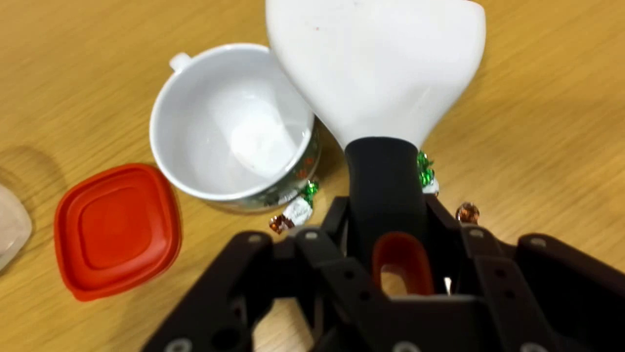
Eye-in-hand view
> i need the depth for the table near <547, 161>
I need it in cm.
30.8
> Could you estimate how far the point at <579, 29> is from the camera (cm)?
33.0
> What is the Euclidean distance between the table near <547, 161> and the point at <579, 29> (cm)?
13.1
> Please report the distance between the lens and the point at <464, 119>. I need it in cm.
32.6
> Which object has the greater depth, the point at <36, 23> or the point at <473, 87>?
point at <36, 23>
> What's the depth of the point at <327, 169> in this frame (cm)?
32.3
